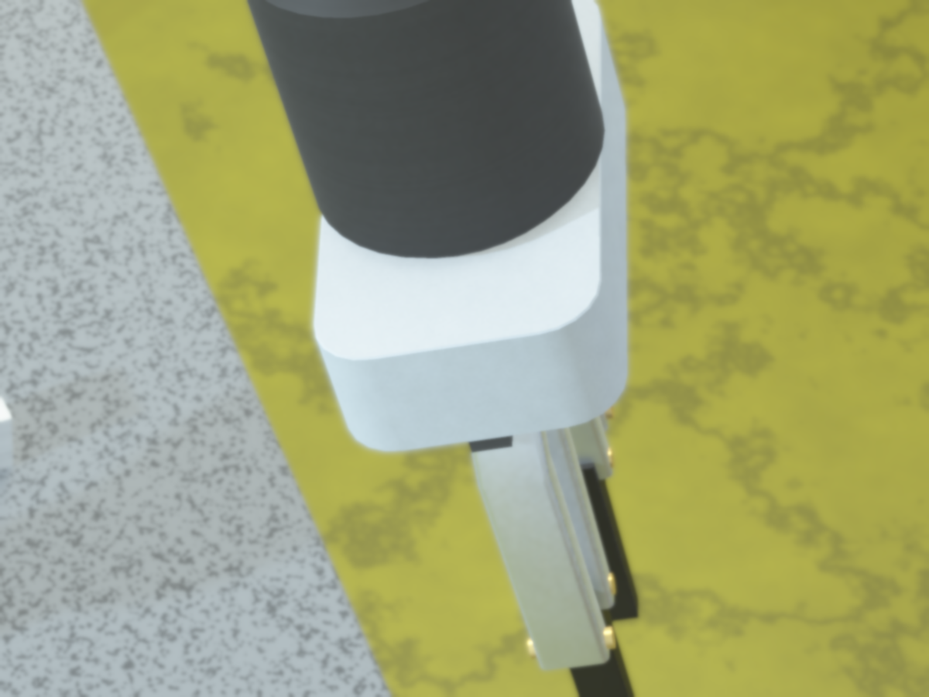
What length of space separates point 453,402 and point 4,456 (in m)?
0.59

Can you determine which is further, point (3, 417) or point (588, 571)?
point (3, 417)

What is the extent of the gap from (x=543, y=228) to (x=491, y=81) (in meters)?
0.04

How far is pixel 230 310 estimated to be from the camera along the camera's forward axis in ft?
8.09

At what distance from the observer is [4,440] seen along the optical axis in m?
1.32

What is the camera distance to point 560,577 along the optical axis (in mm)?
804

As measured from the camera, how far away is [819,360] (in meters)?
2.46

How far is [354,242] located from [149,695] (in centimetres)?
51.7

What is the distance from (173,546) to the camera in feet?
4.28

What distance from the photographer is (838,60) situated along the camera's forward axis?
267.3cm

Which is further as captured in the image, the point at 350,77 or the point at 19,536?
the point at 19,536

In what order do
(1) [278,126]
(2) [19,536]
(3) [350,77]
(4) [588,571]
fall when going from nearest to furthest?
(3) [350,77]
(4) [588,571]
(2) [19,536]
(1) [278,126]

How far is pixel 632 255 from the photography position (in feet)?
8.27

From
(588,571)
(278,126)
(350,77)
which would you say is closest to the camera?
(350,77)

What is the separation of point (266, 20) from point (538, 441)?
106mm

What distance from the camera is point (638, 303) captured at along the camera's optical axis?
2.49 meters

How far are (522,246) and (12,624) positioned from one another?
0.55 m

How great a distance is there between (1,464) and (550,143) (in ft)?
1.99

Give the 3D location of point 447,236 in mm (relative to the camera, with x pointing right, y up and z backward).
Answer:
(-3, 21, -751)

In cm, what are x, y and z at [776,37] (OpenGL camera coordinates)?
(21.1, 21.0, -268.7)

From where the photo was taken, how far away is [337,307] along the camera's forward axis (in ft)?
2.48

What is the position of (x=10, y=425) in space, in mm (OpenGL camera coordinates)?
(-150, -25, -1314)
